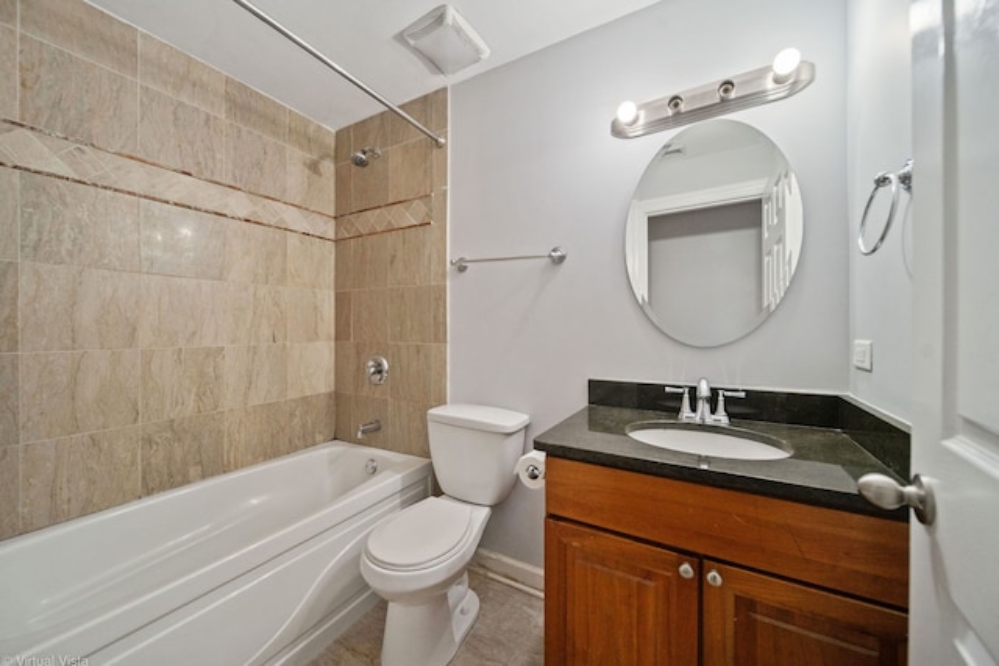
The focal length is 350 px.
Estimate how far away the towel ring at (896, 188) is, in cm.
80.1
